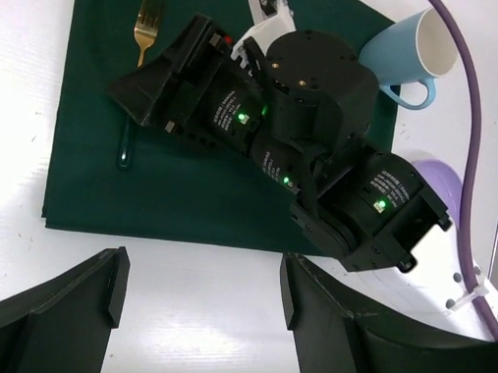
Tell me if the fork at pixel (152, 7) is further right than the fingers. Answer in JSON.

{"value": false}

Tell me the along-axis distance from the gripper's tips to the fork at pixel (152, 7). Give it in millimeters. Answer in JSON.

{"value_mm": 356}

